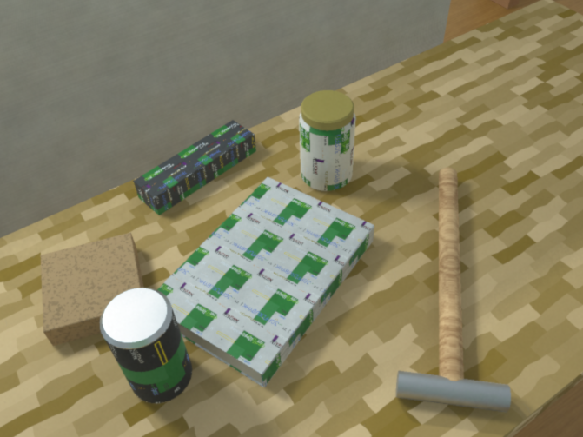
Checking: how far is the box at pixel [195, 167] from my camera right now?
The distance between the camera and the box at pixel [195, 167] comes out to 78.8 cm.
Check whether the distance from the camera to pixel [326, 167] exceeds 170 cm.
no
Compute the depth of the can at pixel [147, 344] in camera coordinates.
The camera sees the can at pixel [147, 344] at a depth of 51.2 cm.
Checking: how far is pixel [116, 378] from my camera right now?
The camera sees pixel [116, 378] at a depth of 62.0 cm.
Is the hammer at pixel [451, 324] more than 30 cm from where the picture was taken?
yes
Depth reading at pixel [249, 344]?
Pixel [249, 344] has a depth from the camera of 60.6 cm.
From where the camera is, is pixel [127, 375] the more distant one compared to pixel [115, 213]?
no
